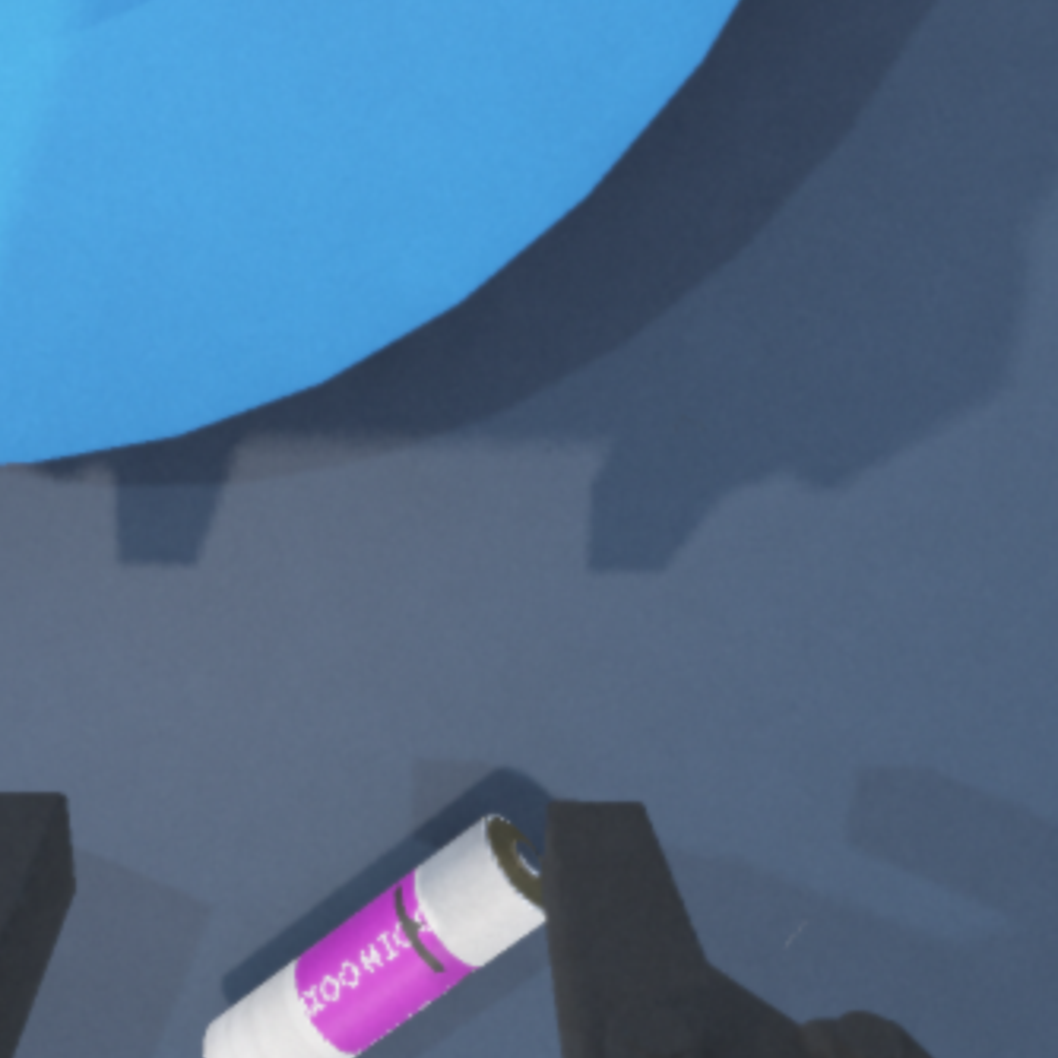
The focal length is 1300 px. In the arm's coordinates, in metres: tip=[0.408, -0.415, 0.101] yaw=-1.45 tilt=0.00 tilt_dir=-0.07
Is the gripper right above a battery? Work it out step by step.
Battery: at (378, 967)
Spot straight below the gripper: (333, 654)
Gap right in the image ≈ 0.007 m
Gap up in the image ≈ -0.037 m
Image right, in the arm's axes = (cos(yaw), sin(yaw)) = (cos(-1.45), sin(-1.45)) = (0.121, -0.993)
Image up, in the arm's axes = (-sin(yaw), cos(yaw)) = (0.993, 0.121)
Move = gap right × image right + gap up × image up = 0.007 × (0.121, -0.993) + (-0.037) × (0.993, 0.121) = (-0.036, -0.011) m
New position = tip + move = (0.408, -0.415) + (-0.036, -0.011) = (0.372, -0.426) m
Length of the move = √((-0.036)² + (-0.011)²) = 0.038 m
Lined up (within 0.02 m)? 0.038 ≥ 0.02, so no
